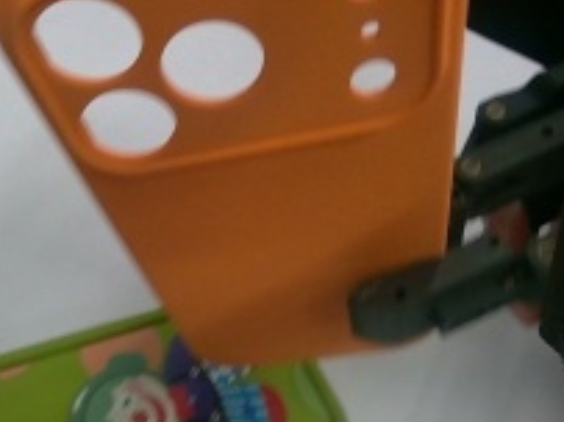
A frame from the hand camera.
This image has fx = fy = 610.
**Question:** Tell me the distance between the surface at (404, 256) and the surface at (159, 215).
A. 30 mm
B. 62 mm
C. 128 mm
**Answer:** B

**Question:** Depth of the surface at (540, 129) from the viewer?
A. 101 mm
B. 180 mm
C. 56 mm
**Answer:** B

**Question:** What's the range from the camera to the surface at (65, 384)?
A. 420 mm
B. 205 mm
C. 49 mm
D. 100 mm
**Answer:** B

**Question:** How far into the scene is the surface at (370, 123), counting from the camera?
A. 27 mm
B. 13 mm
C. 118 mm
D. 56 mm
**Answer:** C

